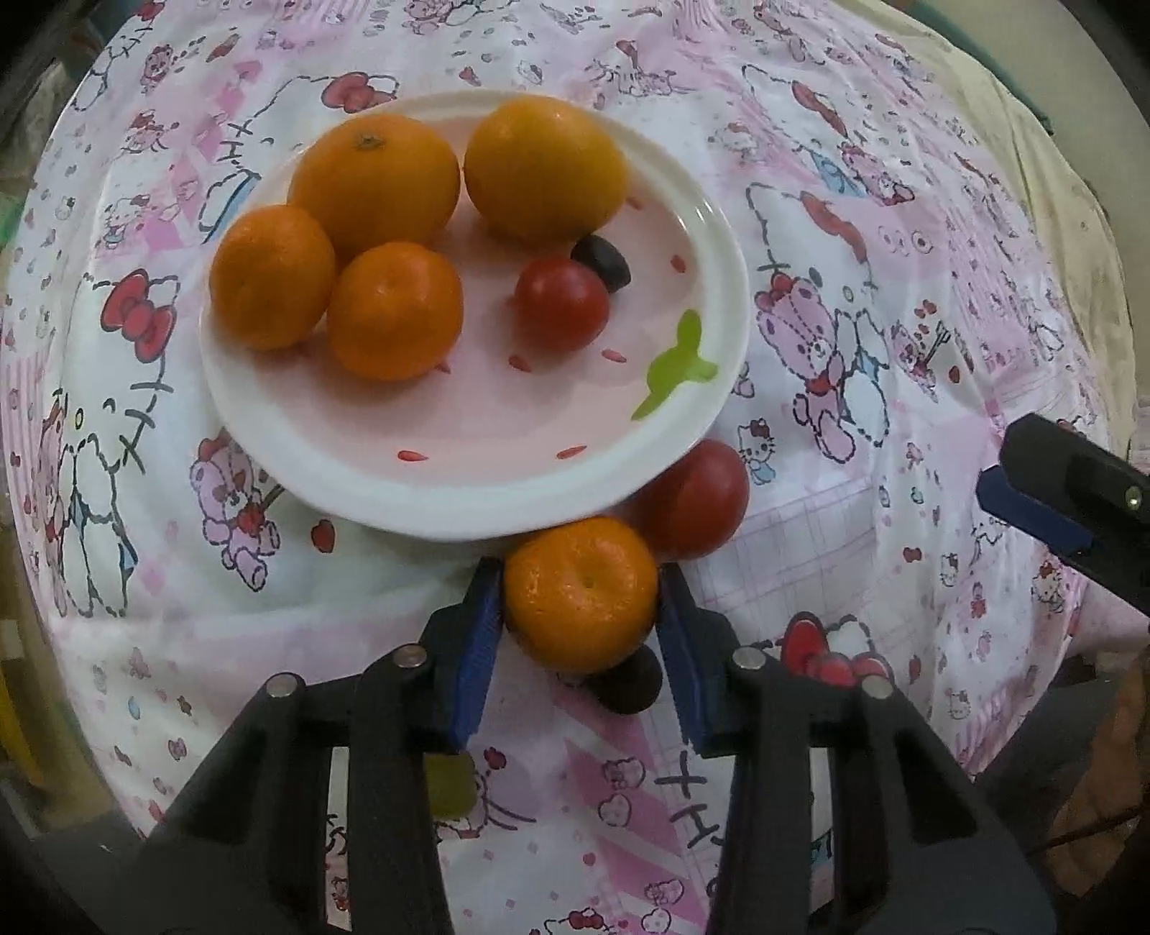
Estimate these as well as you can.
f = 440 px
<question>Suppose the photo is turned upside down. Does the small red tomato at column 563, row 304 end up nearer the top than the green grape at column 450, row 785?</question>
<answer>No</answer>
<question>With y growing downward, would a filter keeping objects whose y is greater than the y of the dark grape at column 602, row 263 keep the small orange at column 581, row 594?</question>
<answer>Yes</answer>
